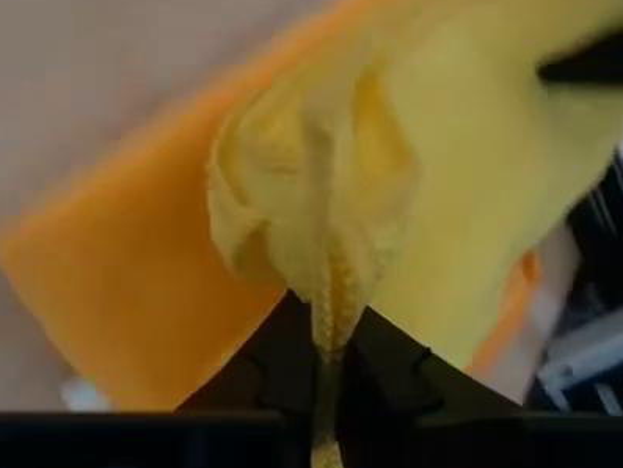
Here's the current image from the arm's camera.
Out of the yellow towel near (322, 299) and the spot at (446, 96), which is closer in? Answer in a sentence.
Of the yellow towel near (322, 299) and the spot at (446, 96), nearest the camera position is the yellow towel near (322, 299).
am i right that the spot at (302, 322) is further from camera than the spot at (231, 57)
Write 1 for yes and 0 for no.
0
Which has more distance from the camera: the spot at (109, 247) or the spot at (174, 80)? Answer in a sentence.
Given the spot at (174, 80) and the spot at (109, 247), the farther one from the lens is the spot at (174, 80).
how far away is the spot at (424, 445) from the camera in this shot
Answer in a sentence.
Relative to the camera, the spot at (424, 445) sits at a depth of 53 mm.
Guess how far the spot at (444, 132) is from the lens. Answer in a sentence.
The z-distance from the camera to the spot at (444, 132) is 152 mm.
